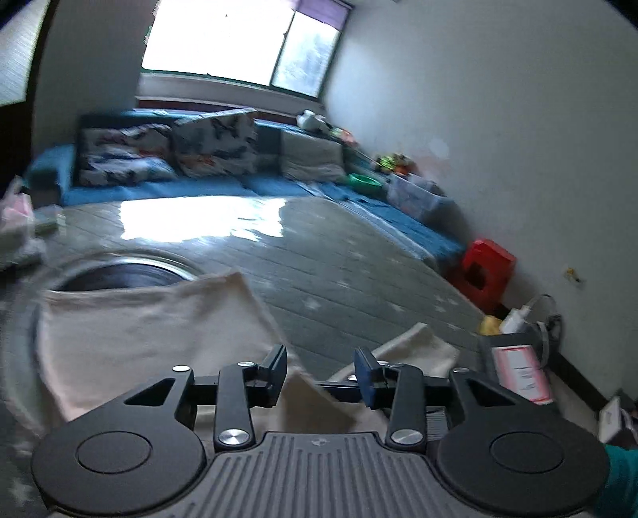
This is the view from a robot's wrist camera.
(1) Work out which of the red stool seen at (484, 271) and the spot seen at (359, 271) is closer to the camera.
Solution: spot seen at (359, 271)
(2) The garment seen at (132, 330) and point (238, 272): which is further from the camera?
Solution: point (238, 272)
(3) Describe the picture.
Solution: A black gripper faces cream cloth lying on a grey, star-patterned quilted surface, with a blue-covered sofa under a bright window and a red stool by the wall.
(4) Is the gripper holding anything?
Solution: No, the gripper doesn't appear to be holding anything, though cream fabric lies just beyond its jaws.
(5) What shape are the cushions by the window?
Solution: The cushions are roughly rectangular.
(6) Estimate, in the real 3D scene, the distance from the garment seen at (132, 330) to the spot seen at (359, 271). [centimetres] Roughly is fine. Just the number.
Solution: 39
